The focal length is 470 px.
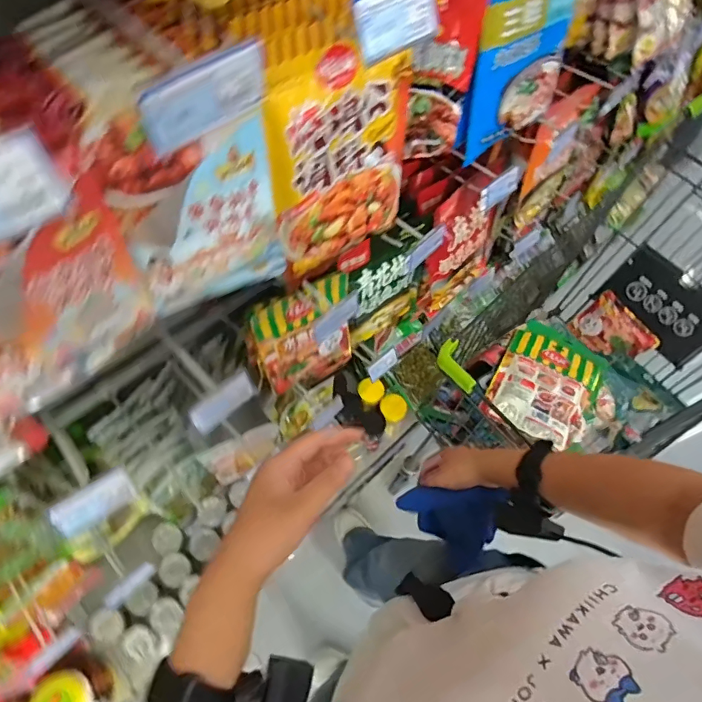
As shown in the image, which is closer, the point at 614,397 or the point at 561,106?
the point at 614,397

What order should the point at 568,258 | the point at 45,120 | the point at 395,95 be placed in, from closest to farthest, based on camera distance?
the point at 45,120 < the point at 395,95 < the point at 568,258

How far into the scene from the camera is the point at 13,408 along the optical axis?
382 mm

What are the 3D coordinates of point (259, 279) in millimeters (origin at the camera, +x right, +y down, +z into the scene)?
(-93, -73, 481)

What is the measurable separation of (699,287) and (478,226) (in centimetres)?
48.0

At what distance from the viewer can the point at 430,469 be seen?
2.128ft

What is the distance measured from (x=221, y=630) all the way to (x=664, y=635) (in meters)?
0.25

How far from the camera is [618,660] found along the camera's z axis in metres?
0.19

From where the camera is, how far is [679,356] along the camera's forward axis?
1.03 m

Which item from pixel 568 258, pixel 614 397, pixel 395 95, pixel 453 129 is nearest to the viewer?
pixel 395 95

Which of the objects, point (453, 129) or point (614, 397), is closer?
point (453, 129)

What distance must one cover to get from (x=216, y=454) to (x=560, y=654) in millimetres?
858

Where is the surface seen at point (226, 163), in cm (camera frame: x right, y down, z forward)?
(-10.1, -15.1, 37.9)

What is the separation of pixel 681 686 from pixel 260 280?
428 mm

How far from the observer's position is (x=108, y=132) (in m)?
0.32

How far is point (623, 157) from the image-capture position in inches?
61.02

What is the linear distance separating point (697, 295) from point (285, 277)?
89.1 cm

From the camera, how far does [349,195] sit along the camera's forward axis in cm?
50.1

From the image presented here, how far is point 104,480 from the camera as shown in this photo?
497 millimetres

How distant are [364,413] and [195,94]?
1057 millimetres

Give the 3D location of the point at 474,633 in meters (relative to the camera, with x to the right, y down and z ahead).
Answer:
(0.067, 0.154, 0.256)

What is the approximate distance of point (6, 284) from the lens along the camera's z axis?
1.059 feet

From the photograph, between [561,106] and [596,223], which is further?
[596,223]
